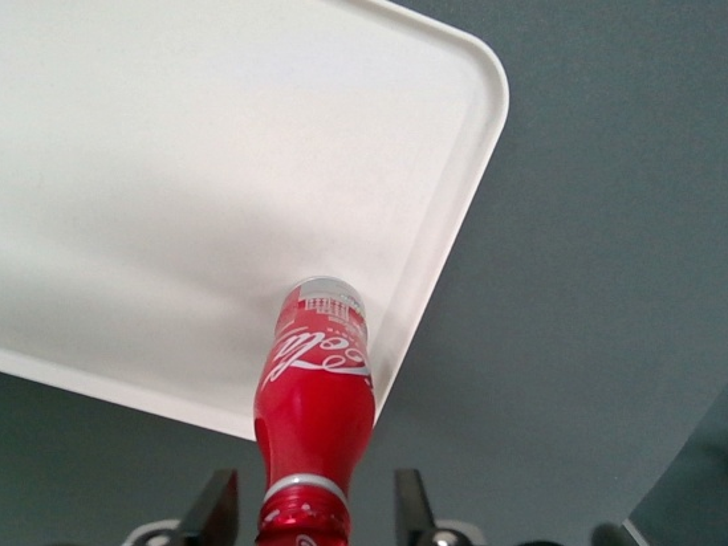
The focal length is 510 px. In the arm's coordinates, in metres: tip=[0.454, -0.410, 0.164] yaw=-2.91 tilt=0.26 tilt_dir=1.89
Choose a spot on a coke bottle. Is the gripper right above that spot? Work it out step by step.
Coke bottle: pixel (312, 424)
Going straight down, the gripper lands at: (308, 494)
Error right in the image: about 0.001 m
Error up in the image: about 0.010 m
Image right, in the arm's axes = (cos(yaw), sin(yaw)) = (cos(-2.91), sin(-2.91)) = (-0.973, -0.230)
Image up, in the arm's axes = (-sin(yaw), cos(yaw)) = (0.230, -0.973)
Move = error right * image right + error up * image up = 0.001 * (-0.973, -0.230) + 0.010 * (0.230, -0.973) = (0.001, -0.010) m
New position = tip + move = (0.454, -0.410) + (0.001, -0.010) = (0.455, -0.420) m
Length of the move = sqrt(0.001^2 + (-0.010)^2) = 0.010 m
Lined up (within 0.02 m)? 0.010 < 0.02, so yes
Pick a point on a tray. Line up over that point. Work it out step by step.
Tray: pixel (109, 199)
Going straight down, the gripper lands at: (308, 494)
Error right in the image: about -0.111 m
Error up in the image: about 0.066 m
Image right, in the arm's axes = (cos(yaw), sin(yaw)) = (cos(-2.91), sin(-2.91)) = (-0.973, -0.230)
Image up, in the arm's axes = (-sin(yaw), cos(yaw)) = (0.230, -0.973)
Move = error right * image right + error up * image up = -0.111 * (-0.973, -0.230) + 0.066 * (0.230, -0.973) = (0.123, -0.039) m
New position = tip + move = (0.454, -0.410) + (0.123, -0.039) = (0.577, -0.449) m
Length of the move = sqrt(0.123^2 + (-0.039)^2) = 0.129 m
Lined up before the move (within 0.02 m)? 0.129 >= 0.02, so no
